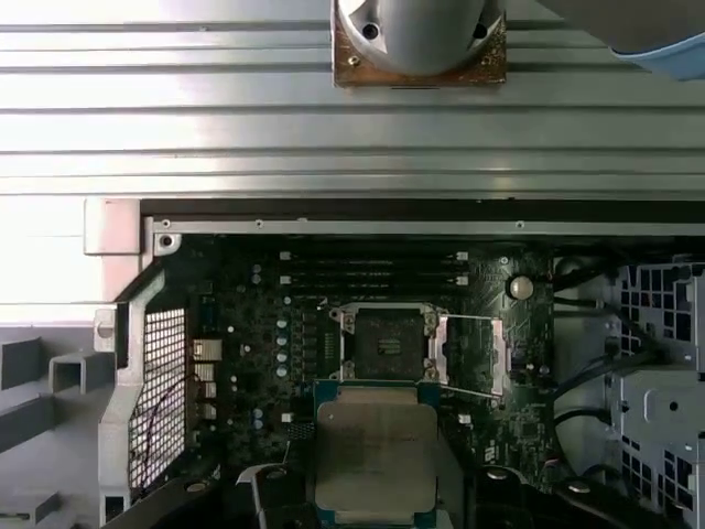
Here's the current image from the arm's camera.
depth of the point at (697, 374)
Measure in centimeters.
29.8 cm
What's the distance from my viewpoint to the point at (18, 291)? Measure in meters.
0.403 m
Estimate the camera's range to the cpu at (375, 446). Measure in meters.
0.151 m
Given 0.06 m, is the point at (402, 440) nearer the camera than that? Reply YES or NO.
NO
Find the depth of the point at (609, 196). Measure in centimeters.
40.1 cm
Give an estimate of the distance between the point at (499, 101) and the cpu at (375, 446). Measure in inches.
14.1 in
